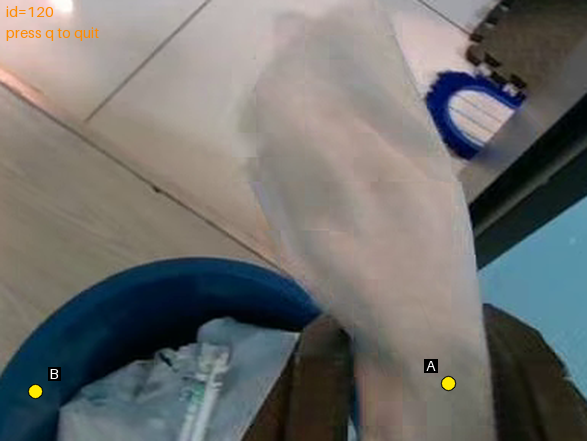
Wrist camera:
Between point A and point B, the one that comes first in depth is point A.
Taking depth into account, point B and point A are 0.456 m apart.
